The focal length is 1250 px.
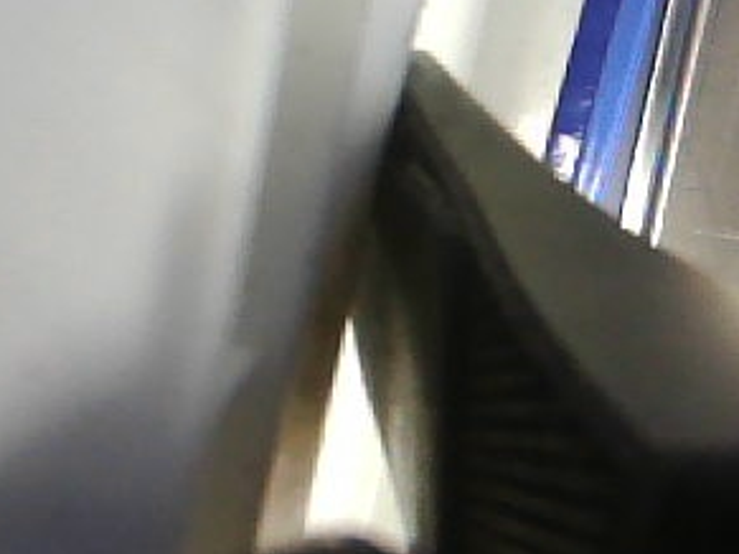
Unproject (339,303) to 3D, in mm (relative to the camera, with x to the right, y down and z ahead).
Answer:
(-3, 2, 111)

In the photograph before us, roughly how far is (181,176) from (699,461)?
3.8cm

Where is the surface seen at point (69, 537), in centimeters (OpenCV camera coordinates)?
(-1.9, 1.6, 8.2)

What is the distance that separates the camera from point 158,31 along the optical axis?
77 mm

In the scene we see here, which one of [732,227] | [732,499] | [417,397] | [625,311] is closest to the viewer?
[732,499]

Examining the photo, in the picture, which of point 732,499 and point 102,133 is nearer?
point 732,499

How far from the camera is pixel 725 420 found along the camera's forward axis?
0.196 ft

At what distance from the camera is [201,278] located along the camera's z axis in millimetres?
81

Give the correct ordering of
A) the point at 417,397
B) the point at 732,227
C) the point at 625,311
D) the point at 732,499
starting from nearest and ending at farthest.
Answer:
the point at 732,499 < the point at 625,311 < the point at 417,397 < the point at 732,227

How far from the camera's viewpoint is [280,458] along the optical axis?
3.95 inches

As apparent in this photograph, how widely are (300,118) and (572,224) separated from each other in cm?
2.1

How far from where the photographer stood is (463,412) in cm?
9.0

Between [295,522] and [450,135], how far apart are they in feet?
0.119

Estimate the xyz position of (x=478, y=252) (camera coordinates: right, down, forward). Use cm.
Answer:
(0.7, -0.2, 8.6)

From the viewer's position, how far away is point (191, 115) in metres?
0.078

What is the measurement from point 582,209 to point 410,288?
0.056 ft

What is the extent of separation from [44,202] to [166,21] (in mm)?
14

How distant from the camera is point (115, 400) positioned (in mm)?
81

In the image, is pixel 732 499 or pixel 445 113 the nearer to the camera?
pixel 732 499

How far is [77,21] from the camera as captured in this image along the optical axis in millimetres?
77

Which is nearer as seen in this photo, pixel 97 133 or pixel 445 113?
pixel 97 133

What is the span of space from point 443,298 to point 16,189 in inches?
1.24

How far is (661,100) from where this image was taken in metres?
0.282
